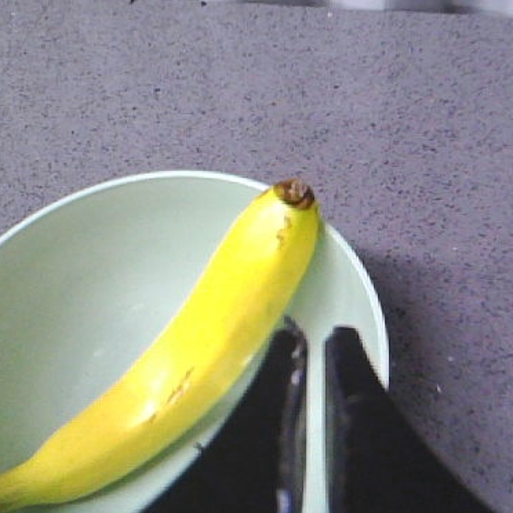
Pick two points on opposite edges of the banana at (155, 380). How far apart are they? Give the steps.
Physical size ≈ 16.7 cm
Edges: (35, 503), (319, 216)
Apparent size = √((319 − 35)² + (503 − 216)²) = 404 px
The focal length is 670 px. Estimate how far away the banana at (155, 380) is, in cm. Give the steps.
Depth = focal length × physical size ÷ apparent size = 670 × 16.7 ÷ 404 = 27.7 cm
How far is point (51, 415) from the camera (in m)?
0.32
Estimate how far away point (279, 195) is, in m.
0.29
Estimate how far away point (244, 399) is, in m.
0.09
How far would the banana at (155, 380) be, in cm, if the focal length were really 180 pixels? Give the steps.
Depth = focal length × physical size ÷ apparent size = 180 × 16.7 ÷ 404 = 7.4 cm
